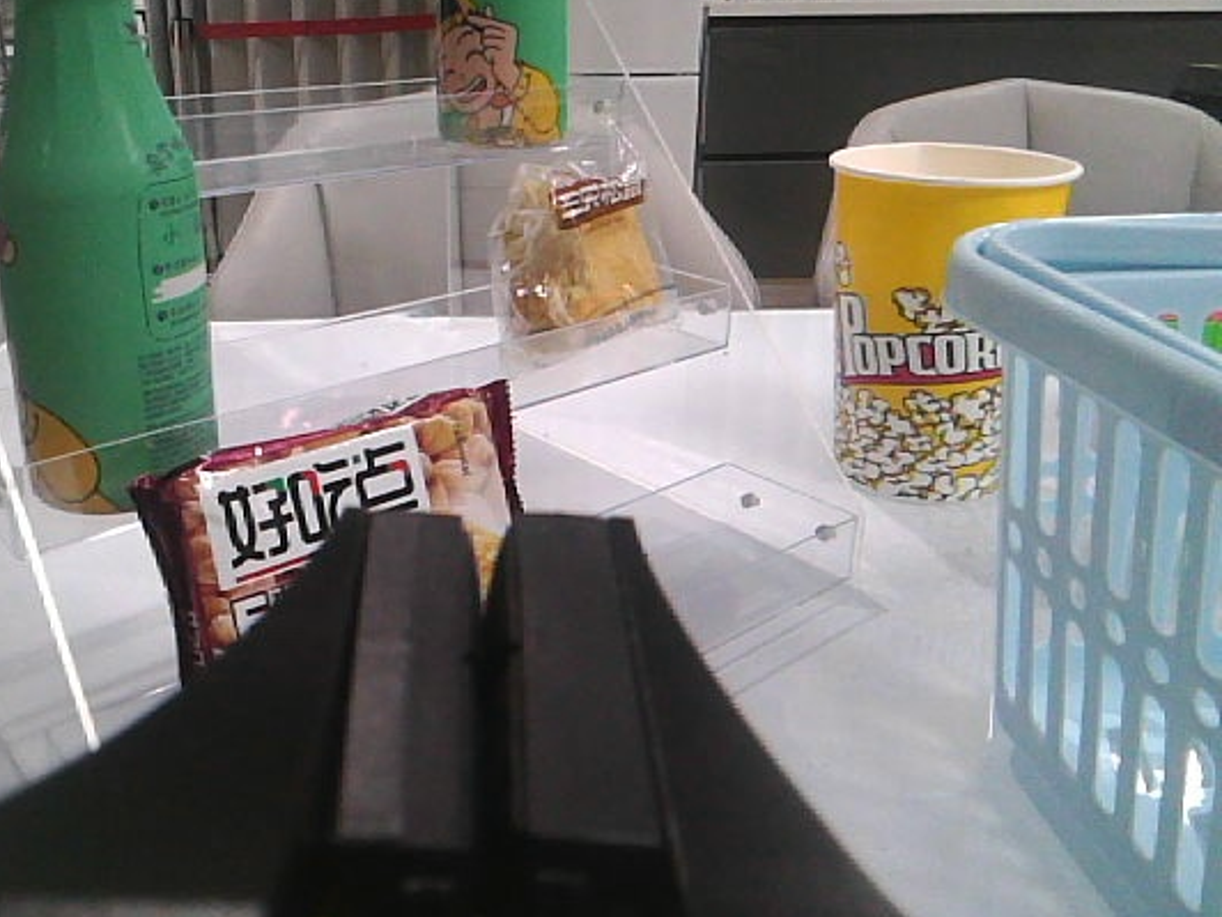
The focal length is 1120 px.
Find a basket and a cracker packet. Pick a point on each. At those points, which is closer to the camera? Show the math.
Basket: at (1101, 309), depth ≈ 29.9 cm
Cracker packet: at (235, 520), depth ≈ 35.1 cm
Depths: 29.9 < 35.1
Closer: basket
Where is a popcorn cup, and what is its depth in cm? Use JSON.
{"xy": [917, 398], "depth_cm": 58.7}
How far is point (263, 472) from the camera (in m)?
0.358
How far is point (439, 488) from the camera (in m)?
0.398
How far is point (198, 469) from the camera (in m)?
0.350
